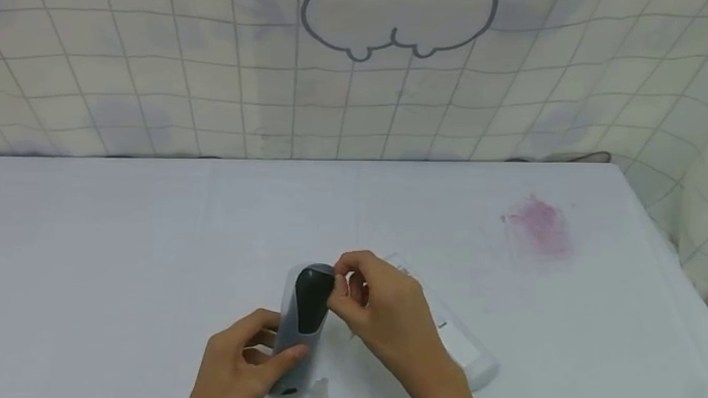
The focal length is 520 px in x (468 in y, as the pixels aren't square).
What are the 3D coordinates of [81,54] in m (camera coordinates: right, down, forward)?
(-0.329, -0.192, 0.585)

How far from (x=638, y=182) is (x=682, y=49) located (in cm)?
26.2

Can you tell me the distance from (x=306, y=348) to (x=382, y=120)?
349 mm

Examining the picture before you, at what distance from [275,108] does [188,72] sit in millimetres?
124

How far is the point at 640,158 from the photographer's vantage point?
2.785ft

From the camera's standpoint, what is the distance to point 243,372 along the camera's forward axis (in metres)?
0.49

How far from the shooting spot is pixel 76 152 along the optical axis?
751 mm

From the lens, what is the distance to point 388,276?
1.598 feet

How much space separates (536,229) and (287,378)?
419 millimetres

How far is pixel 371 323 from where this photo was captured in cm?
49.2

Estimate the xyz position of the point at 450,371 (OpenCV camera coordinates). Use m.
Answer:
(0.086, 0.170, 0.498)

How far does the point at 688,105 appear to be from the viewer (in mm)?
766

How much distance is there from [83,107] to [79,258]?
22.3cm

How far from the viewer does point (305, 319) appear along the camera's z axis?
0.53 m

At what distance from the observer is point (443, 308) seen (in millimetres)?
669

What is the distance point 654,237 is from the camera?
765 mm

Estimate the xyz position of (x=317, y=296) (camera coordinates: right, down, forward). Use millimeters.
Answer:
(-37, 104, 522)
